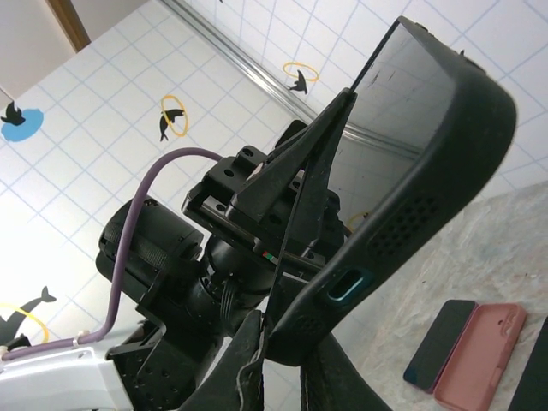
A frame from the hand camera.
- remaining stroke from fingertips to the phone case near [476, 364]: 8.4 inches
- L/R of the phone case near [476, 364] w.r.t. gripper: Right
